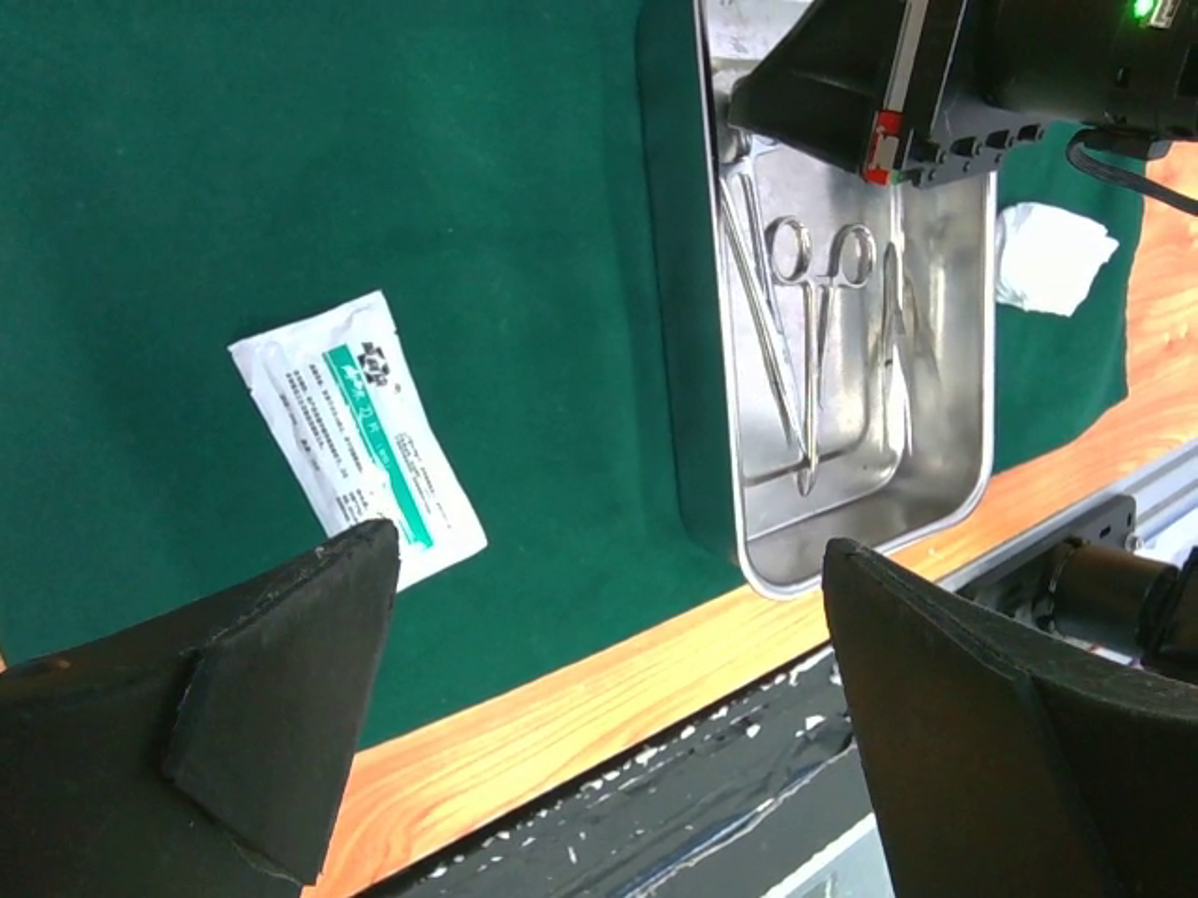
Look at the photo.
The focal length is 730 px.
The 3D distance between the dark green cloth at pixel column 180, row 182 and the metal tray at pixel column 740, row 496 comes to 20 cm.
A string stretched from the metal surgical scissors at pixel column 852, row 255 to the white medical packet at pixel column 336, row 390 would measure 24 cm.
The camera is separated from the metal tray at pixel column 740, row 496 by 27 cm.
